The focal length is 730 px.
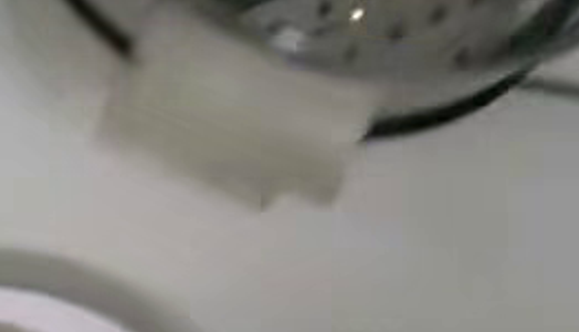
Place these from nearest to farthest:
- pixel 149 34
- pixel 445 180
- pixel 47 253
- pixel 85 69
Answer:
pixel 149 34 → pixel 47 253 → pixel 85 69 → pixel 445 180

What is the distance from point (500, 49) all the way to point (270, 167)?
154 mm

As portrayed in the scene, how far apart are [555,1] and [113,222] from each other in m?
0.255

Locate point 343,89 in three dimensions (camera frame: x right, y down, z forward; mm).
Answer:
(17, -25, 258)

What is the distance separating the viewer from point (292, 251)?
17.76 inches

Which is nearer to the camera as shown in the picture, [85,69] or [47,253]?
[47,253]

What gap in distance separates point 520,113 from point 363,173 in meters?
0.127

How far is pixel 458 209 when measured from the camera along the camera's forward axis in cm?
49.5

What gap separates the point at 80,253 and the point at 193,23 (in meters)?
0.211

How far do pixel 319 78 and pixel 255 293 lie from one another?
0.214 metres

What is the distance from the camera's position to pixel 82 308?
37.7 cm

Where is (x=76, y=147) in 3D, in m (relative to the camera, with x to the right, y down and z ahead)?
(-0.127, -0.011, 0.425)

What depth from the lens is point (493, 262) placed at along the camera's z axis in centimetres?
49.2

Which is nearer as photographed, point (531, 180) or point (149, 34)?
point (149, 34)

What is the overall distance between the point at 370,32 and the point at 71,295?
215mm

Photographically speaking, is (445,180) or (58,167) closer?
(58,167)

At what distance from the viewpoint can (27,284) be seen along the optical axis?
0.395m

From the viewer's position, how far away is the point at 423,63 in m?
0.343

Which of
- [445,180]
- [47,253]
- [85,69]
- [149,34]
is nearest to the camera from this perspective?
[149,34]

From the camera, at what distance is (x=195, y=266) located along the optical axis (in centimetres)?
42.9

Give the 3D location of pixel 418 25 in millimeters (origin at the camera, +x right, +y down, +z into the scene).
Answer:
(56, -62, 347)

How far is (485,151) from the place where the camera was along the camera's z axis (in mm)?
513

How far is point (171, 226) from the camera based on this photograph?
0.431 meters
